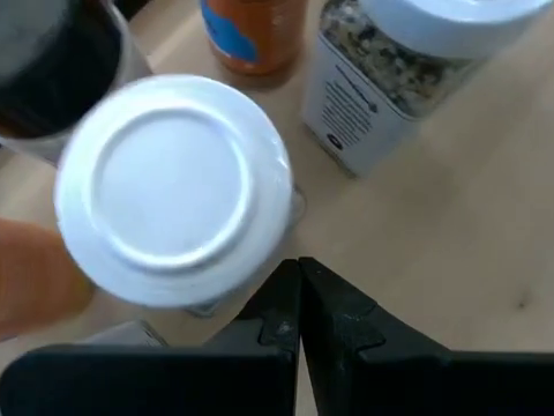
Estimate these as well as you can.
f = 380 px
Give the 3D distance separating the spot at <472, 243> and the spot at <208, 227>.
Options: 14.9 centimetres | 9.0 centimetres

14.9 centimetres

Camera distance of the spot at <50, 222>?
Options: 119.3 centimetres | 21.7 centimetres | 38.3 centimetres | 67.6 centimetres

21.7 centimetres

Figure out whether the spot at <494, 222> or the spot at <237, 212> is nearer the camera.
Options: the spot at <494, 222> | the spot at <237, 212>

the spot at <237, 212>

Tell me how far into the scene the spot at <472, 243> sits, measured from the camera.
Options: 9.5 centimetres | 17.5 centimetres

17.5 centimetres

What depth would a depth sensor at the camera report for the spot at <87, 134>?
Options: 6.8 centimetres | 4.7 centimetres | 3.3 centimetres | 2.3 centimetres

6.8 centimetres

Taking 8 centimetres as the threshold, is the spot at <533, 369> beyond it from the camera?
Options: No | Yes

No

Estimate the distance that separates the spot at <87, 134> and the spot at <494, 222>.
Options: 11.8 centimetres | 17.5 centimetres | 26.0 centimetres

17.5 centimetres

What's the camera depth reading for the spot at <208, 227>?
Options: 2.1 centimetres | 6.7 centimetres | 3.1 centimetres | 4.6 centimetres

6.7 centimetres

